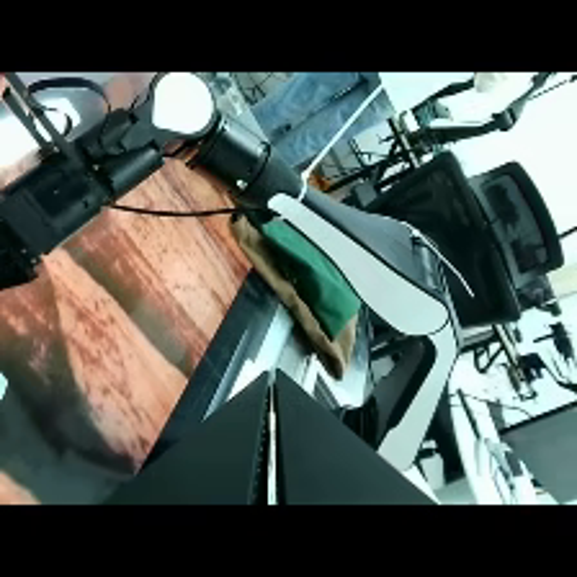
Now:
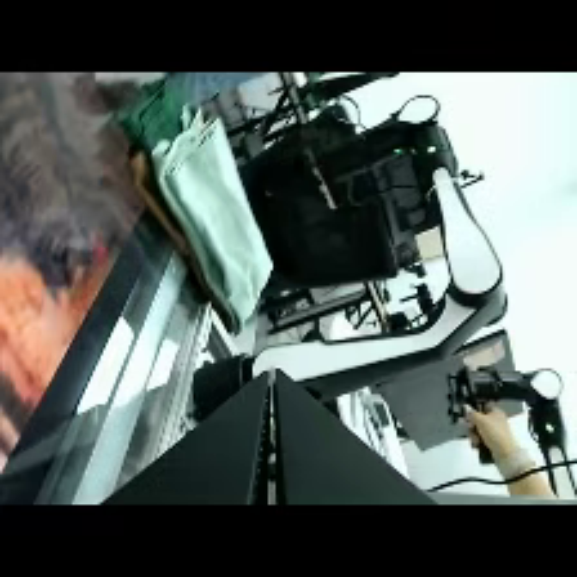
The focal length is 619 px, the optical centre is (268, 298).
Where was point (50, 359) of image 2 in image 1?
[159, 413]
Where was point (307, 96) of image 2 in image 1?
[420, 142]
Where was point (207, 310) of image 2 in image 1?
[312, 362]
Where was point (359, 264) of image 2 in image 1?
[477, 307]
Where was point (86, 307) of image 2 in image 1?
[193, 364]
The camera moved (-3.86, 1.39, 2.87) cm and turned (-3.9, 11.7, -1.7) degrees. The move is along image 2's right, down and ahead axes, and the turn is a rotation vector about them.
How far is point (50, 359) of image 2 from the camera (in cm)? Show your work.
Same point in image 1: (159, 413)
Lens distortion: small
With the camera's turn undone = (159, 413) rotated by (3.9, -11.7, 1.7) degrees = (21, 370)
Disparity in x = 21 - 50 = -29 px
Pixels from centre = 21 - 268 = -247 px
Depth = (focal length × move right - pixels from centre × move ahead) / disparity = (619 × (-3.86) - (-247) × 2.87) / (-29) = (-2389.34 - (-708.89)) / (-29) = -1680.45 / (-29) = 57.9 cm
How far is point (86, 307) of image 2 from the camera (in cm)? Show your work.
Same point in image 1: (193, 364)
Lens distortion: small
With the camera's turn undone = (193, 364) rotated by (3.9, -11.7, 1.7) degrees = (59, 319)
Disparity in x = 59 - 86 = -27 px
Pixels from centre = 59 - 268 = -209 px
Depth = (focal length × move right - pixels from centre × move ahead) / disparity = (619 × (-3.86) - (-209) × 2.87) / (-27) = (-2389.34 - (-599.83)) / (-27) = -1789.51 / (-27) = 66.3 cm
